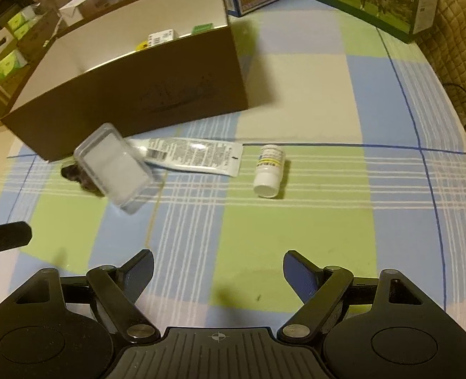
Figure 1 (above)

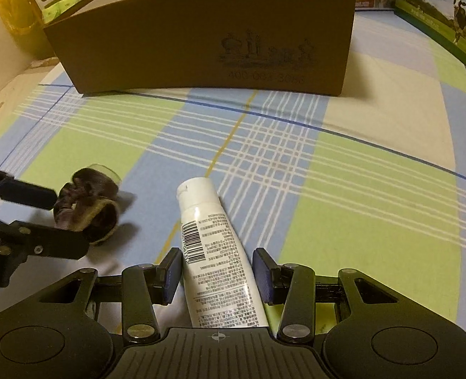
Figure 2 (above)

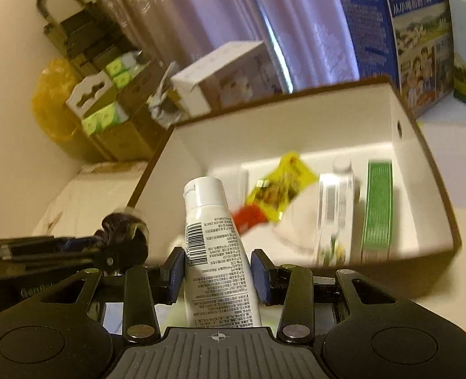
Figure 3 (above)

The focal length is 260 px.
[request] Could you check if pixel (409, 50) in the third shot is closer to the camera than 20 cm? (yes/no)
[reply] no
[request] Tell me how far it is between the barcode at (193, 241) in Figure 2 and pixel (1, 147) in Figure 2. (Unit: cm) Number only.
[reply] 36.8
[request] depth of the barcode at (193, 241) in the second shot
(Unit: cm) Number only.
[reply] 13.9
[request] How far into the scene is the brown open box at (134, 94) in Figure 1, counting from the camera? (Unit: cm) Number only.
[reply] 27.5
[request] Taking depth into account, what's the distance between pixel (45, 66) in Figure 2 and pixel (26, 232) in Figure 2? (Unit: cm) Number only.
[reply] 149.6
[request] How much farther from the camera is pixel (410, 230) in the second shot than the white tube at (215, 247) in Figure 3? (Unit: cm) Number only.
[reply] 3.3
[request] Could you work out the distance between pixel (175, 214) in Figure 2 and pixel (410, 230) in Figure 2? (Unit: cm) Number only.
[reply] 18.0
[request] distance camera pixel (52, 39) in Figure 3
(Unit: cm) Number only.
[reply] 118.3
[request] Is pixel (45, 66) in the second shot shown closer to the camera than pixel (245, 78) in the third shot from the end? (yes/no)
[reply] no
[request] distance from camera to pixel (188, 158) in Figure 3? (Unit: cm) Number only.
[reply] 45.0
